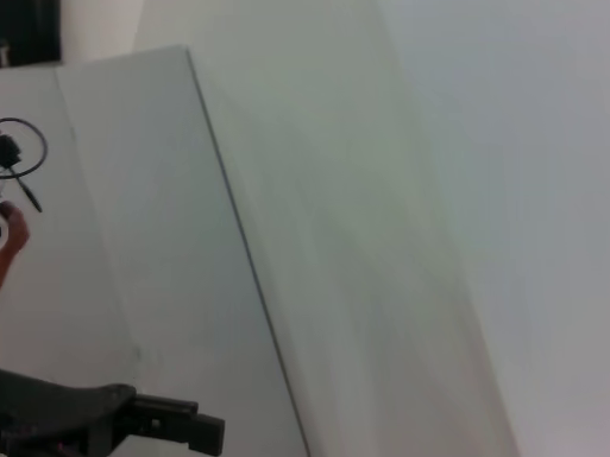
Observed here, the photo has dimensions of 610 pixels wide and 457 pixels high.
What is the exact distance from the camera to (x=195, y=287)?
5.444 feet

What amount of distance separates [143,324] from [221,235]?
0.262 m

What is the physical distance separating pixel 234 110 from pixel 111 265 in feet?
1.476

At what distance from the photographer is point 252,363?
168.1 centimetres

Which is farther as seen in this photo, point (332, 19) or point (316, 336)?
point (316, 336)

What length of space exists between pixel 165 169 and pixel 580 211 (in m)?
1.185

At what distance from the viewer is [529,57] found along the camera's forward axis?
0.598 meters

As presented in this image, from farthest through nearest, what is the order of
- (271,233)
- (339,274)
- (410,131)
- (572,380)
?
1. (271,233)
2. (339,274)
3. (410,131)
4. (572,380)

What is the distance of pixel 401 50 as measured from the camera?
0.774 metres

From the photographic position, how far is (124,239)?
162.7cm

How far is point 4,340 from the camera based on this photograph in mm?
1568

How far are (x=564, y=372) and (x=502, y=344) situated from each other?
3.44 inches

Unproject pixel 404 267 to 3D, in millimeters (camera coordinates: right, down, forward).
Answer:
(146, 57, 1046)

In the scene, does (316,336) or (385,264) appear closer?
(385,264)

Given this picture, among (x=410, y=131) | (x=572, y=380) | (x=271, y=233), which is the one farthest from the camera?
(x=271, y=233)

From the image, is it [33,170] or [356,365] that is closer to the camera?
[356,365]

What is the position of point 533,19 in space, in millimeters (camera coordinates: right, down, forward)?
(186, -171, 582)

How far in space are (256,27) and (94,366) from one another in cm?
82.4

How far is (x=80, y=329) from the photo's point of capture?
5.258 feet

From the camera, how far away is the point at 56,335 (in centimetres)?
159.1

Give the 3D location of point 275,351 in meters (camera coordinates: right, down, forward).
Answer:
(-0.069, 0.288, 1.689)

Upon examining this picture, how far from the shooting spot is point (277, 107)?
1302mm

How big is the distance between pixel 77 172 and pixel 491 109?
1157 mm
